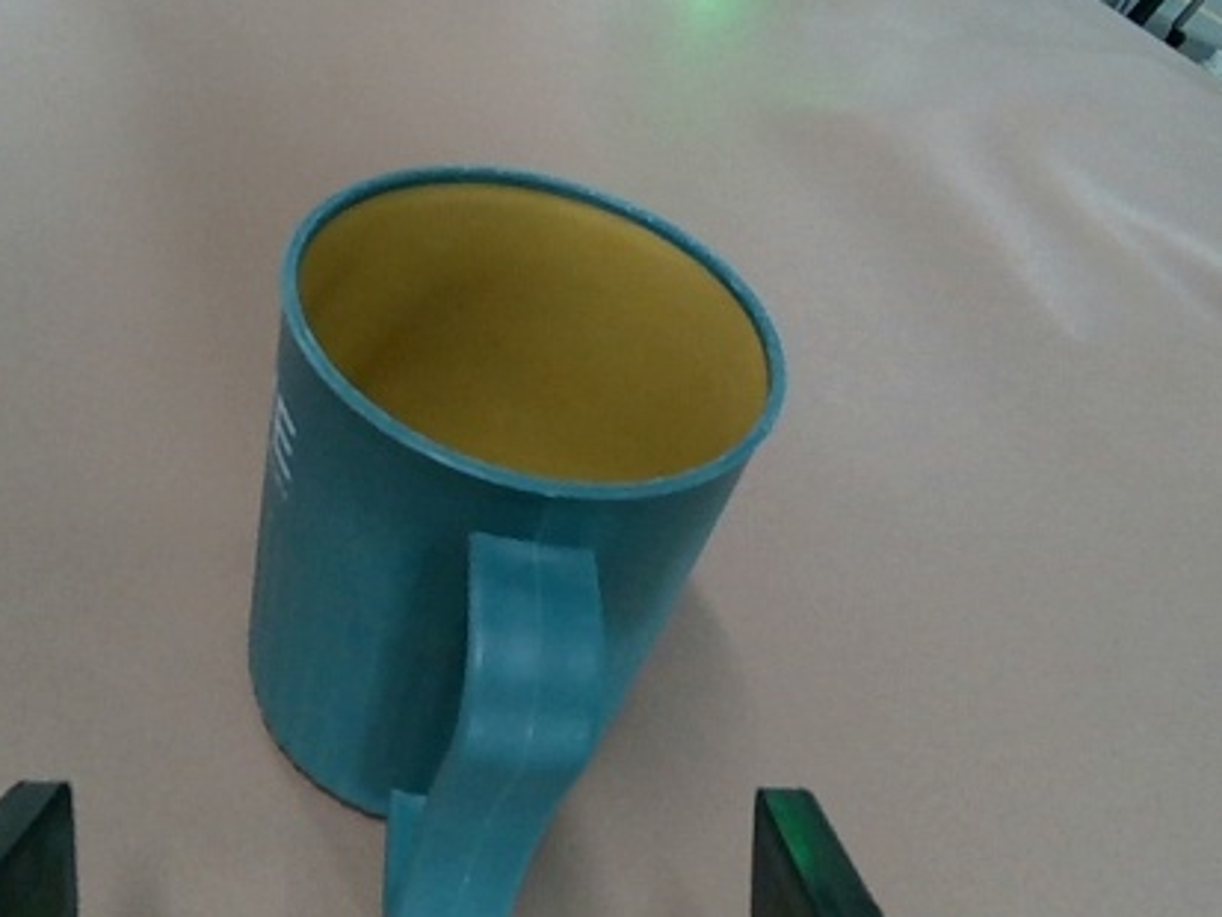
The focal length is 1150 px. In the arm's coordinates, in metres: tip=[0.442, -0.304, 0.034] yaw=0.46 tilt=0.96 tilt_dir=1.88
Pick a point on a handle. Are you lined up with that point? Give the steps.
Handle: pixel (460, 850)
Where the gripper would land if lowered vertically: (419, 807)
Offset right in the image ≈ 0.007 m
Offset up in the image ≈ -0.004 m
Image right, in the arm's axes = (cos(yaw), sin(yaw)) = (cos(0.46), sin(0.46)) = (0.896, 0.444)
Image up, in the arm's axes = (-sin(yaw), cos(yaw)) = (-0.444, 0.896)
Move = offset right * image right + offset up * image up = 0.007 * (0.896, 0.444) + (-0.004) * (-0.444, 0.896) = (0.008, 0.000) m
New position = tip + move = (0.442, -0.304) + (0.008, 0.000) = (0.450, -0.304) m
Length of the move = sqrt(0.008^2 + 0.000^2) = 0.008 m
Lined up (within 0.02 m)? 0.008 < 0.02, so yes
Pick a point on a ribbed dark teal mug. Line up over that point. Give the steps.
Ribbed dark teal mug: pixel (531, 388)
Where the gripper would land if lowered vertically: (419, 807)
Offset right in the image ≈ 0.019 m
Offset up in the image ≈ 0.088 m
Image right, in the arm's axes = (cos(yaw), sin(yaw)) = (cos(0.46), sin(0.46)) = (0.896, 0.444)
Image up, in the arm's axes = (-sin(yaw), cos(yaw)) = (-0.444, 0.896)
Move = offset right * image right + offset up * image up = 0.019 * (0.896, 0.444) + 0.088 * (-0.444, 0.896) = (-0.022, 0.087) m
New position = tip + move = (0.442, -0.304) + (-0.022, 0.087) = (0.420, -0.217) m
Length of the move = sqrt((-0.022)^2 + 0.087^2) = 0.090 m
Lined up already (within 0.02 m)? 0.090 >= 0.02, so no
